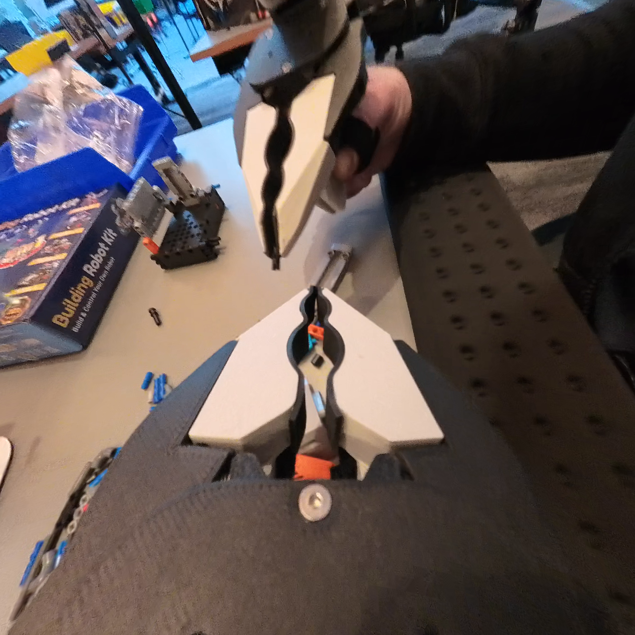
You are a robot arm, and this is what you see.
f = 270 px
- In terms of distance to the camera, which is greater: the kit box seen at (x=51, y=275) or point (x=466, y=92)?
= kit box seen at (x=51, y=275)
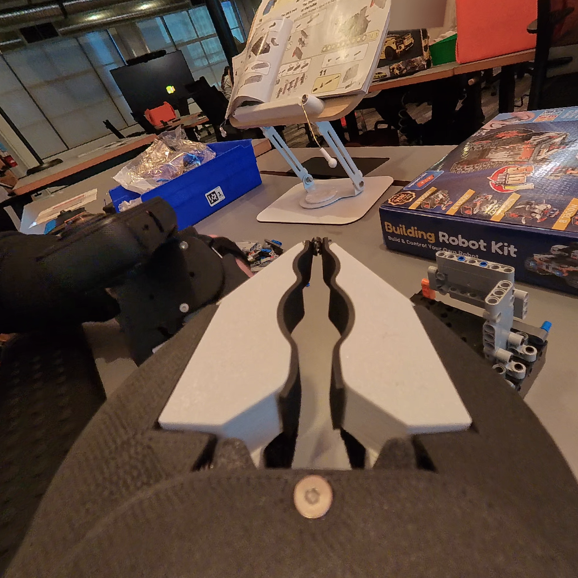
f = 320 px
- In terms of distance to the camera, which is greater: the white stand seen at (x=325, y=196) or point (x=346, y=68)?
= white stand seen at (x=325, y=196)
